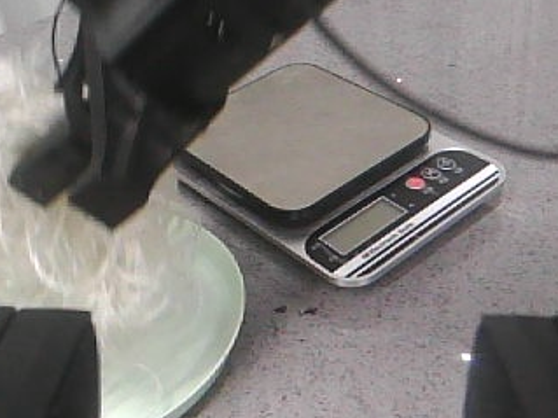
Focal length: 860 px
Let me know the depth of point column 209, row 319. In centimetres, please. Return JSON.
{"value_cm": 45.0}
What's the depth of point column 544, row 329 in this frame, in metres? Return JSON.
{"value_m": 0.105}
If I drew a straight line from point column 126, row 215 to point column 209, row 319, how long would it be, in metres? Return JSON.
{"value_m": 0.113}
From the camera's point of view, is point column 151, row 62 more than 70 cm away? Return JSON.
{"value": false}
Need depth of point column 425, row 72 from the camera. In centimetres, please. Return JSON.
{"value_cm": 67.9}
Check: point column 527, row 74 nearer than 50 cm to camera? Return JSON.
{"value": false}
